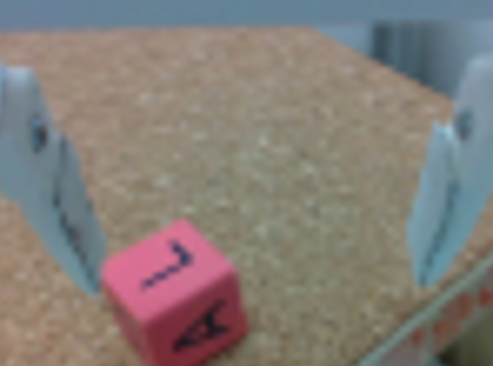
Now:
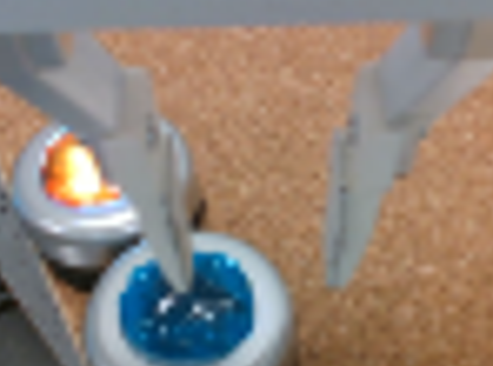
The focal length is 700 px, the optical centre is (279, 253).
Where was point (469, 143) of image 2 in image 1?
out of view
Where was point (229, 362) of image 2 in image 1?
out of view
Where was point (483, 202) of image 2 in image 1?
out of view
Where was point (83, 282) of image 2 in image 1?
out of view
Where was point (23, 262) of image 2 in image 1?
out of view
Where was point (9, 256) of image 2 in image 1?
out of view
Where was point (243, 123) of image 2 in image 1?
out of view
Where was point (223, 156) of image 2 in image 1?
out of view
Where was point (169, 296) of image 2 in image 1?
out of view
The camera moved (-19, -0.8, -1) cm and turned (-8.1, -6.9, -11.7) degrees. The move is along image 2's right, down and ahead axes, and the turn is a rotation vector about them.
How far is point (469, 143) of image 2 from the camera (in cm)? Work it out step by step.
In image 1: out of view, so can't triangulate
Depth ≈ 30.8 cm
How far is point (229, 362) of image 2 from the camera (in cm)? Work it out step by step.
In image 1: out of view, so can't triangulate
Depth ≈ 21.0 cm
